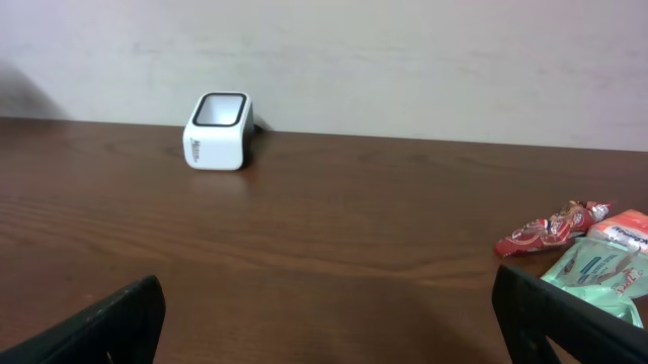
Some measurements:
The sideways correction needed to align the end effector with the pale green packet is 24 centimeters right.
